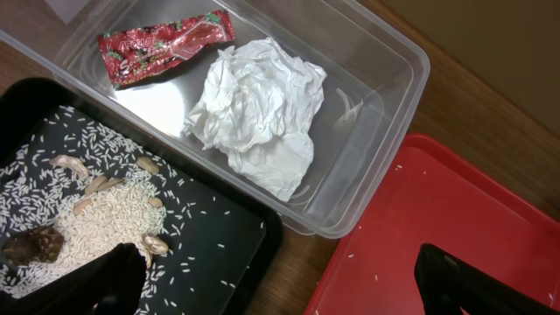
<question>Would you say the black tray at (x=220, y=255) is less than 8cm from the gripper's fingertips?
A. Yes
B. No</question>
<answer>B</answer>
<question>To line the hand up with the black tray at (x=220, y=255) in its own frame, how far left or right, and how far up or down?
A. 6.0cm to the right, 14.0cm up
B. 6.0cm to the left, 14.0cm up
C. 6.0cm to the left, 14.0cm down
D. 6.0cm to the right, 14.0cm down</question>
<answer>C</answer>
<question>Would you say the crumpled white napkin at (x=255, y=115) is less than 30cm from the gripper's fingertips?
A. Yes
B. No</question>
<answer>A</answer>
